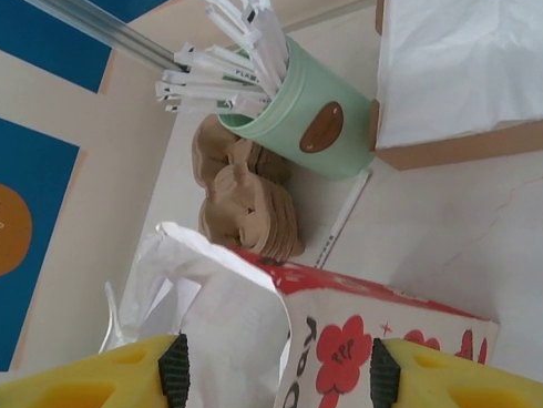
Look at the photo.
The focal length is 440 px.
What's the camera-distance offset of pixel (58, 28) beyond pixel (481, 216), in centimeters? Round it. 39
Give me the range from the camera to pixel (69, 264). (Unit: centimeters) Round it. 81
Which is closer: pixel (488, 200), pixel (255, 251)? pixel (488, 200)
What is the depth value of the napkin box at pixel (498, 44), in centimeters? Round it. 37
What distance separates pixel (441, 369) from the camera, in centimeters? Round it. 7
